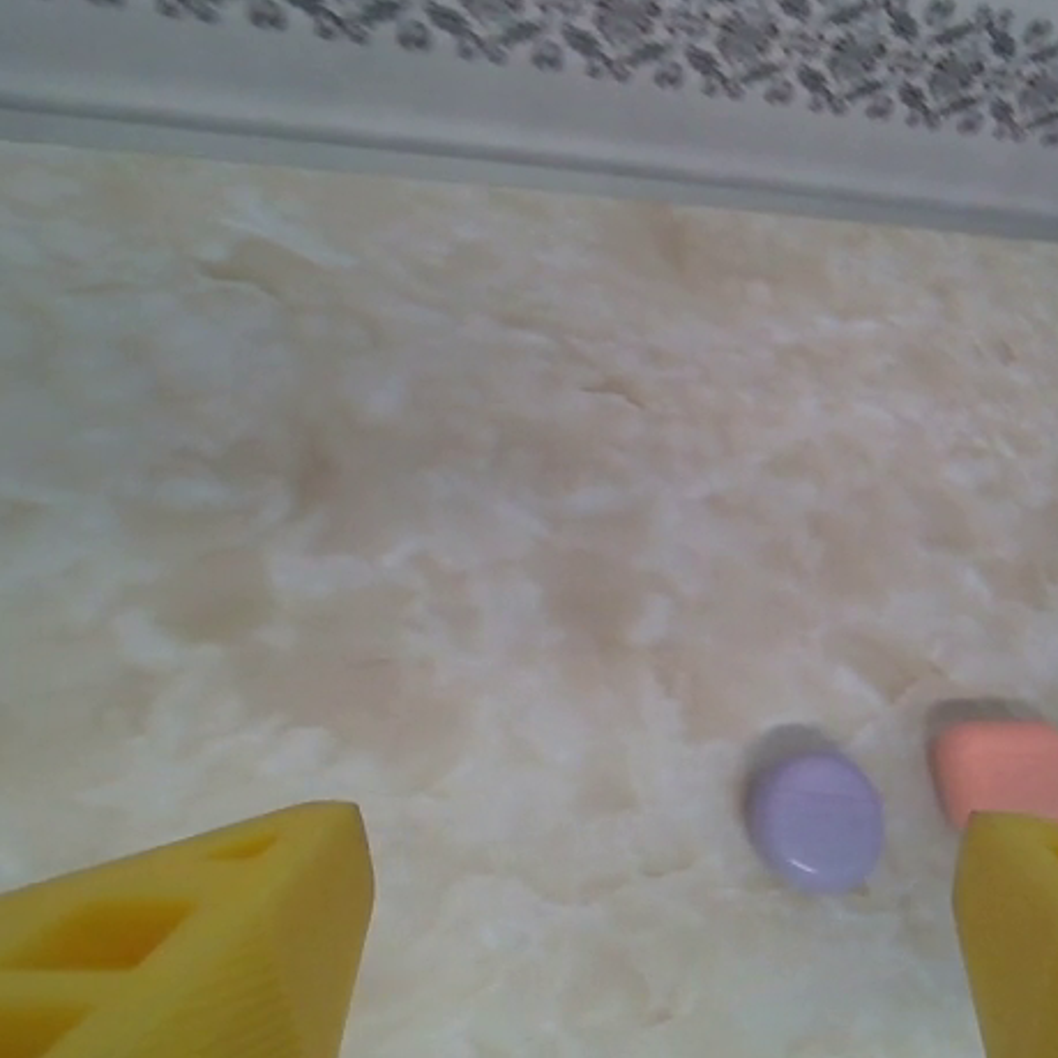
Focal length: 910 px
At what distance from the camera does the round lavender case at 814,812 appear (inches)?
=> about 12.5in
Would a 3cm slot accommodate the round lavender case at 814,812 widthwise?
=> no
